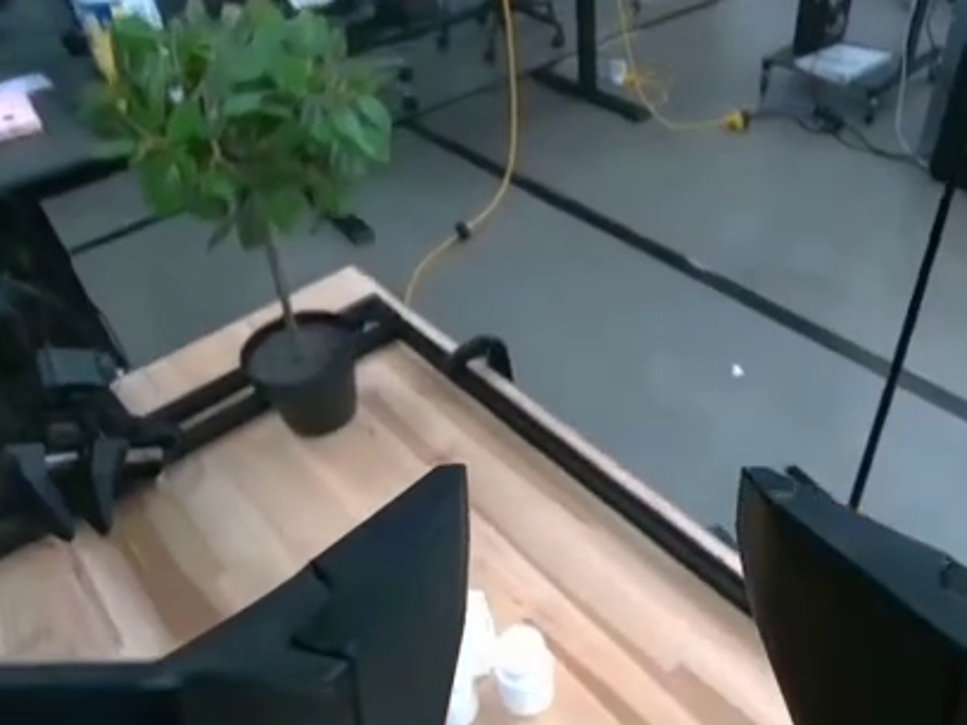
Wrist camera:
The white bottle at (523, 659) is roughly 4.7 centimetres across.
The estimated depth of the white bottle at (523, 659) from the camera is 55.9 centimetres.
